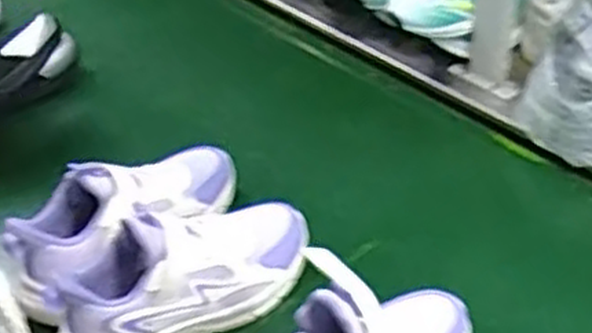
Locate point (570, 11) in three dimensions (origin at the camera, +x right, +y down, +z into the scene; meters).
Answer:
(0.296, -0.166, 0.961)

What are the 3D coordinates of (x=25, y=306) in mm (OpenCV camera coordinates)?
(-244, 126, 799)

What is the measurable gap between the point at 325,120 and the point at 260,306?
34.1 cm

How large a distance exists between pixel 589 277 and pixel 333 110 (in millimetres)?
395

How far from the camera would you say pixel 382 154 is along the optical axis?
40.44 inches

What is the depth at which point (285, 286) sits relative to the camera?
0.82 meters

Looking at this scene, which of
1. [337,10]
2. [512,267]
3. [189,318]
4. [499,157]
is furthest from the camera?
[337,10]

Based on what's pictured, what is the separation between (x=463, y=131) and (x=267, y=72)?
0.918 ft

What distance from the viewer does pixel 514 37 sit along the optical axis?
1.05 meters

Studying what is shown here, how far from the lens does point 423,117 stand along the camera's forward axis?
105.0 cm

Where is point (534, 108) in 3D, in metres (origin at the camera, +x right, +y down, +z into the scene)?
(0.248, -0.061, 0.925)

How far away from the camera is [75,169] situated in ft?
2.65

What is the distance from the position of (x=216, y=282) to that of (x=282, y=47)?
1.613 ft

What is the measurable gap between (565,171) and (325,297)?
406mm

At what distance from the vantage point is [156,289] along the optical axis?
2.421 feet

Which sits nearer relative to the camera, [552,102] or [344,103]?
[552,102]

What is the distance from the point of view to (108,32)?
1220mm

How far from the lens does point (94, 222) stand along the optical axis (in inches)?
30.97

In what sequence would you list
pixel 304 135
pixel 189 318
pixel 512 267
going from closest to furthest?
1. pixel 189 318
2. pixel 512 267
3. pixel 304 135

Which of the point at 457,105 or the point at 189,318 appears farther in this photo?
the point at 457,105

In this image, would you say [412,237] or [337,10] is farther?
[337,10]

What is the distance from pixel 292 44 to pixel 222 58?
0.326 ft

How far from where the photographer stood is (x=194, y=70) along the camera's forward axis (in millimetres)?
1135
